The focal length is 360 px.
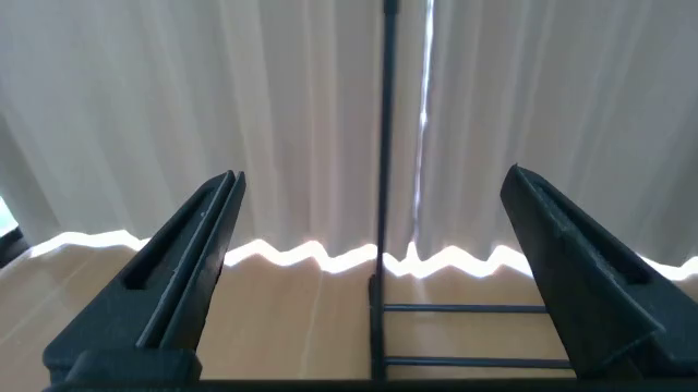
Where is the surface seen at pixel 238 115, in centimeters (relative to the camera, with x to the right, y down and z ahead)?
(-28.5, -21.3, 96.1)

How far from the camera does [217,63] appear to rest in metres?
0.890

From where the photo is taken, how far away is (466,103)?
87.3 centimetres

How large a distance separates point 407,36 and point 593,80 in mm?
445

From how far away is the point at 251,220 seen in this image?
1.148 meters

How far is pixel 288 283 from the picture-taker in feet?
3.495

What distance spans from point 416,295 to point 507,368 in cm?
28.6

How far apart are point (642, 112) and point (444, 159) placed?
0.472 meters

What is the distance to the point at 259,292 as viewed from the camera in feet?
3.407

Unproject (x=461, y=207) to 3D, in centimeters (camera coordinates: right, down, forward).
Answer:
(34.0, 3.7, 102.4)

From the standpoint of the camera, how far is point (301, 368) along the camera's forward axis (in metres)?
0.839

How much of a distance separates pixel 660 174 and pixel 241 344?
1163 mm

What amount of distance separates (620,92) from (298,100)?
770mm

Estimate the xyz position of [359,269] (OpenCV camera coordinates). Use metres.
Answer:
(0.047, 0.231, 1.100)

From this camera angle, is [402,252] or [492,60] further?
[402,252]

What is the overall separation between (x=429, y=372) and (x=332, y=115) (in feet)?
2.205

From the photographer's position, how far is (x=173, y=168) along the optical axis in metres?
1.077

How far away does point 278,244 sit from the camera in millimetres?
1180

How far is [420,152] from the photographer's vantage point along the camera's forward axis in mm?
938

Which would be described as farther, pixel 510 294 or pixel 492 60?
pixel 510 294
